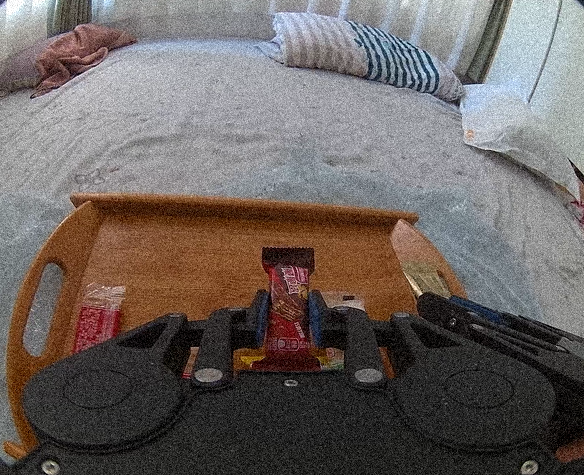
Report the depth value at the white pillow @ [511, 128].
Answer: 23.2 inches
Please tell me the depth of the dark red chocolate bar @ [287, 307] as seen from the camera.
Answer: 5.6 inches
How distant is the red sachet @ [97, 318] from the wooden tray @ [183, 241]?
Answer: 4.0 inches
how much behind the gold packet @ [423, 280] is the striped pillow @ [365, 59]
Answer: 23.9 inches
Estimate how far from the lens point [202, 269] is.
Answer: 8.3 inches
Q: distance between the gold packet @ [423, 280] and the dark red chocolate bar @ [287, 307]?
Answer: 6.2 inches
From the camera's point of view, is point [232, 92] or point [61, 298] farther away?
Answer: Point [232, 92]
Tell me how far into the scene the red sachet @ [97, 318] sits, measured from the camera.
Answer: 6.0 inches
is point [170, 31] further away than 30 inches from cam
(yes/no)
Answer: Yes
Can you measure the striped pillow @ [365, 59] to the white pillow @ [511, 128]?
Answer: 22.6 inches
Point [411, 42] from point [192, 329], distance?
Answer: 65.3 inches
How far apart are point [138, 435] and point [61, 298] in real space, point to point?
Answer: 7.5 inches
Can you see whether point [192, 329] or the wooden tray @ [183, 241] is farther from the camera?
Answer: The wooden tray @ [183, 241]
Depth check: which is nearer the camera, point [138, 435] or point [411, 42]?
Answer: Point [138, 435]
